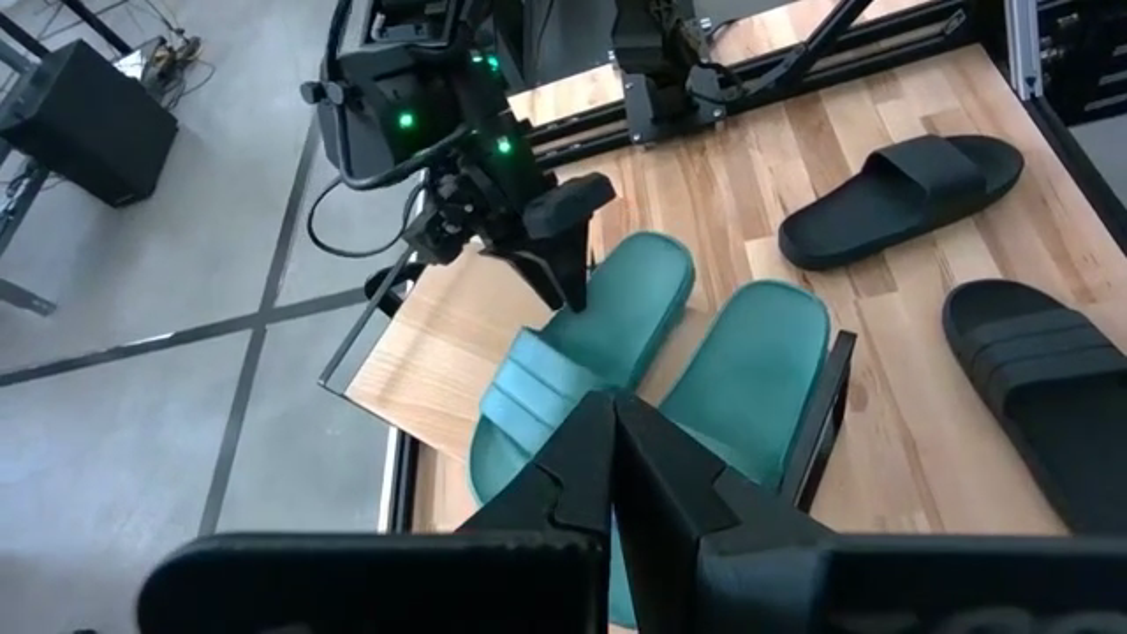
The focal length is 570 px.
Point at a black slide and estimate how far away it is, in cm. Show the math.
Position in the image: (934, 178)
Edge pixels: (779, 241), (1013, 147)
Size in the image = √((1013 − 779)² + (241 − 147)²) = 252 px
Physical size ≈ 24.5 cm
Depth = focal length × physical size / size in the image = 570 × 24.5 / 252 = 55.4 cm
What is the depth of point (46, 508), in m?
2.114
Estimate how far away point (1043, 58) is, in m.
0.619
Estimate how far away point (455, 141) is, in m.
0.359
